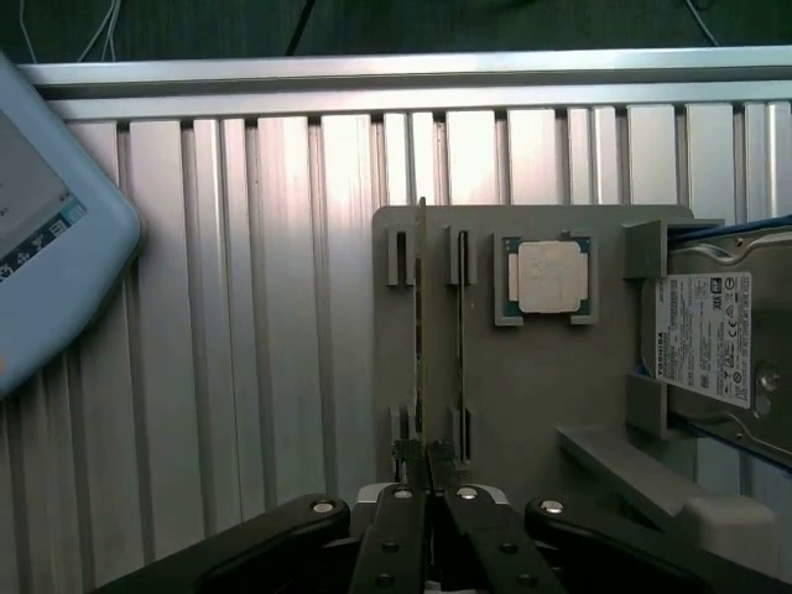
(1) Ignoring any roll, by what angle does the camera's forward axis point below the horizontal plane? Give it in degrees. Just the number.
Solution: 87
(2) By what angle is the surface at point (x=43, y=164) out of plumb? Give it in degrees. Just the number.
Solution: 85
